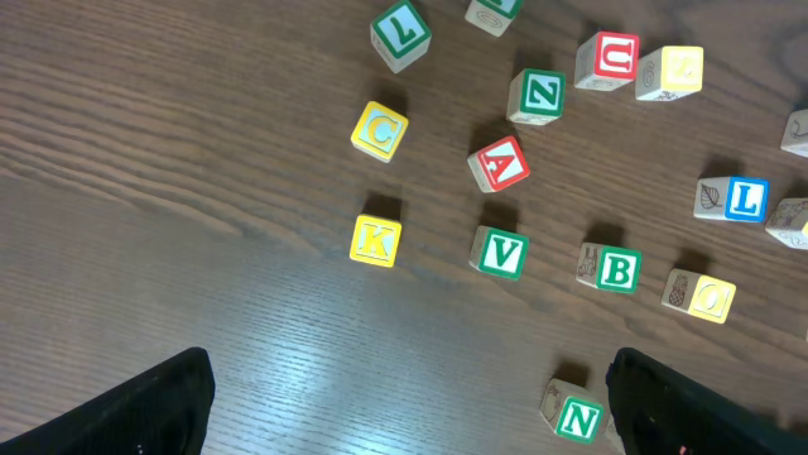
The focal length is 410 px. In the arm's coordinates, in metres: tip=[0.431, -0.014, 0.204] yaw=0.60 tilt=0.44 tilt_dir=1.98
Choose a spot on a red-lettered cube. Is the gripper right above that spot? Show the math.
Red-lettered cube: at (498, 163)
Spot straight below the gripper: (380, 265)
Offset right in the image ≈ 0.077 m
Offset up in the image ≈ 0.072 m
Image right, in the arm's axes = (cos(yaw), sin(yaw)) = (cos(0.60), sin(0.60)) = (0.825, 0.565)
Image up, in the arm's axes = (-sin(yaw), cos(yaw)) = (-0.565, 0.825)
Move = offset right × image right + offset up × image up = 0.077 × (0.825, 0.565) + 0.072 × (-0.565, 0.825) = (0.023, 0.103) m
Goal = tip + move = (0.431, -0.014) + (0.023, 0.103) = (0.454, 0.089) m
Distance to move = √(0.023² + 0.103²) = 0.106 m
Lined up (within 0.02 m)? 0.106 ≥ 0.02, so no
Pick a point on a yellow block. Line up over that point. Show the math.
Yellow block: at (376, 231)
Spot straight below the gripper: (380, 265)
Offset right in the image ≈ -0.003 m
Offset up in the image ≈ 0.025 m
Image right, in the arm's axes = (cos(yaw), sin(yaw)) = (cos(0.60), sin(0.60)) = (0.825, 0.565)
Image up, in the arm's axes = (-sin(yaw), cos(yaw)) = (-0.565, 0.825)
Move = offset right × image right + offset up × image up = -0.003 × (0.825, 0.565) + 0.025 × (-0.565, 0.825) = (-0.017, 0.019) m
Goal = tip + move = (0.431, -0.014) + (-0.017, 0.019) = (0.414, 0.005) m
Distance to move = √((-0.017)² + 0.019²) = 0.025 m
Already lined up (within 0.02 m)? 0.025 ≥ 0.02, so no
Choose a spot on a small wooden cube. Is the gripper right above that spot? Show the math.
Small wooden cube: at (537, 86)
Spot straight below the gripper: (380, 265)
Offset right in the image ≈ 0.103 m
Offset up in the image ≈ 0.124 m
Image right, in the arm's axes = (cos(yaw), sin(yaw)) = (cos(0.60), sin(0.60)) = (0.825, 0.565)
Image up, in the arm's axes = (-sin(yaw), cos(yaw)) = (-0.565, 0.825)
Move = offset right × image right + offset up × image up = 0.103 × (0.825, 0.565) + 0.124 × (-0.565, 0.825) = (0.015, 0.160) m
Goal = tip + move = (0.431, -0.014) + (0.015, 0.160) = (0.446, 0.146) m
Distance to move = √(0.015² + 0.160²) = 0.161 m
Lined up (within 0.02 m)? 0.161 ≥ 0.02, so no
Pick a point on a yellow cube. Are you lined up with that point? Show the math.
Yellow cube: at (383, 125)
Spot straight below the gripper: (380, 265)
Offset right in the image ≈ 0.000 m
Offset up in the image ≈ 0.096 m
Image right, in the arm's axes = (cos(yaw), sin(yaw)) = (cos(0.60), sin(0.60)) = (0.825, 0.565)
Image up, in the arm's axes = (-sin(yaw), cos(yaw)) = (-0.565, 0.825)
Move = offset right × image right + offset up × image up = 0.000 × (0.825, 0.565) + 0.096 × (-0.565, 0.825) = (-0.054, 0.079) m
Goal = tip + move = (0.431, -0.014) + (-0.054, 0.079) = (0.377, 0.065) m
Distance to move = √((-0.054)² + 0.079²) = 0.096 m
Lined up (within 0.02 m)? 0.096 ≥ 0.02, so no
